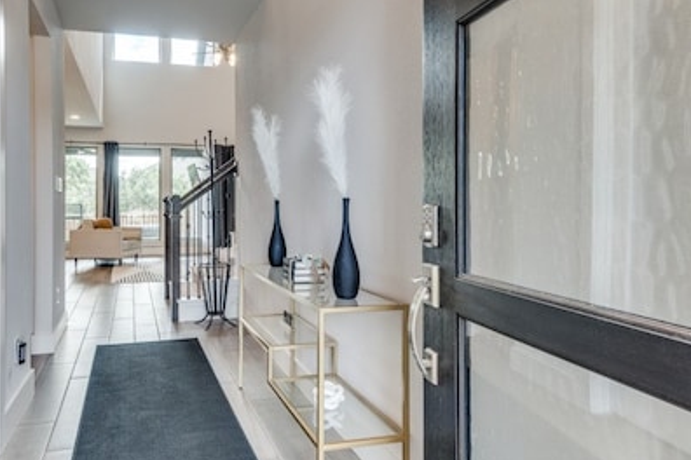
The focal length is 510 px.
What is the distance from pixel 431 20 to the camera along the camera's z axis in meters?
1.23

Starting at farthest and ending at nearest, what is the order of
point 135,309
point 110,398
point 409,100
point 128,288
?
point 128,288 > point 135,309 > point 110,398 > point 409,100

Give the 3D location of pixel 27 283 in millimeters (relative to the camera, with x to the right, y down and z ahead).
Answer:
(-1810, 306, 2710)

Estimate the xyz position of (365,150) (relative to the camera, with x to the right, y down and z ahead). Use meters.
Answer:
(0.07, -0.32, 2.09)

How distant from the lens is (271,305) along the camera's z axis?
11.6 ft

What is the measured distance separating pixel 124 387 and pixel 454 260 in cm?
247

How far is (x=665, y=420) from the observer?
0.81m

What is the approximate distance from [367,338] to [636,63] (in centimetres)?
158

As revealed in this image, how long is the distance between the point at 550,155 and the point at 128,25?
395 centimetres

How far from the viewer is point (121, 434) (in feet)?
7.65

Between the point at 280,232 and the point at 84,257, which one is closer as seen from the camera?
the point at 280,232

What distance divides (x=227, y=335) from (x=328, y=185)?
2139 millimetres

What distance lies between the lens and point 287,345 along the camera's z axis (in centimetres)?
242

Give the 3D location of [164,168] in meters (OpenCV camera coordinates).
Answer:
(-3.67, -1.25, 9.91)

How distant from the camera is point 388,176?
195 cm

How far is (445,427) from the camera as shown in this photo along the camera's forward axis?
1208 mm

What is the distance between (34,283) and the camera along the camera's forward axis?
3184 millimetres

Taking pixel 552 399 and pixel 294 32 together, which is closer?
pixel 552 399

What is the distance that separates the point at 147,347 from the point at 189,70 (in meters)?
7.64

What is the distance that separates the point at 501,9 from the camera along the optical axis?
1053 millimetres

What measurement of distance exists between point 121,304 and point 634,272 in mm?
5290

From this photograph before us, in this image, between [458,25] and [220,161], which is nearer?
[458,25]

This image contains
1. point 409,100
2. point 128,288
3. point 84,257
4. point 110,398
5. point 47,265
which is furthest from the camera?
point 84,257
